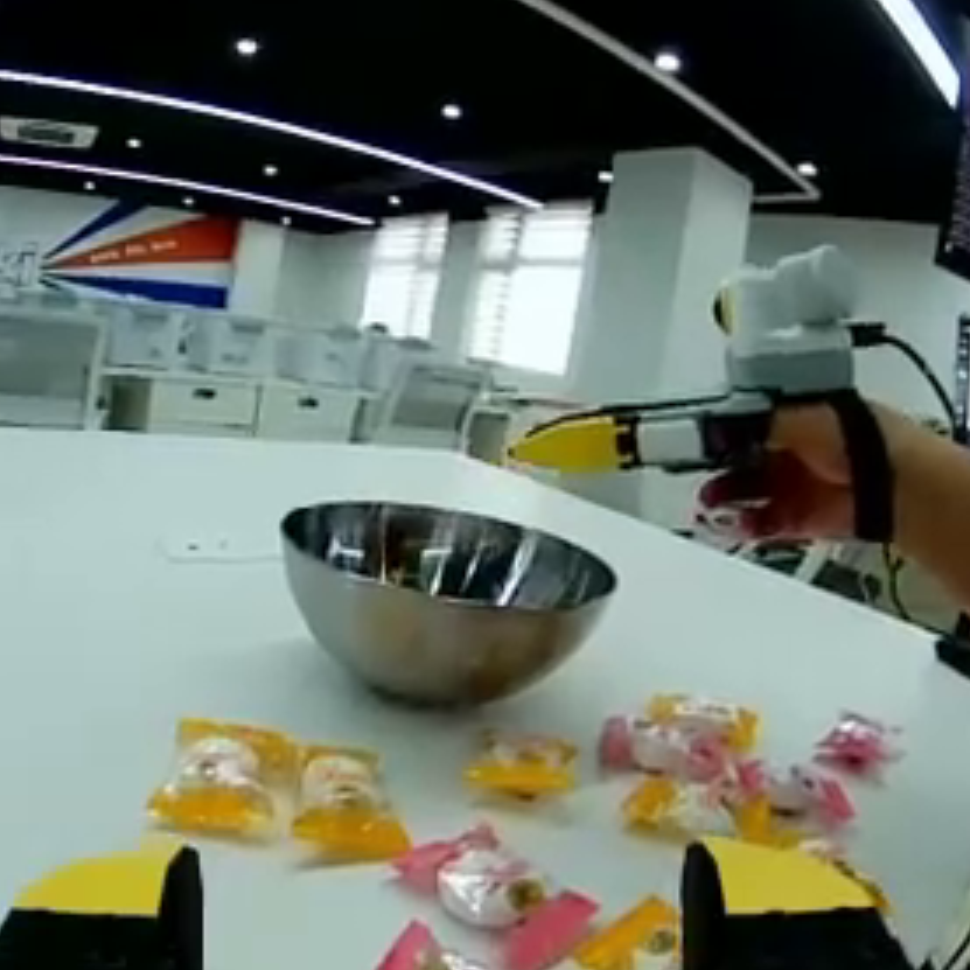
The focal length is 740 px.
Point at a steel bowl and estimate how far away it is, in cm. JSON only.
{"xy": [446, 607], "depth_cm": 34.1}
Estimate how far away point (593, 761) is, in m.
0.382
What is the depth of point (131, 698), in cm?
35.9
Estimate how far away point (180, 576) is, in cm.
55.3
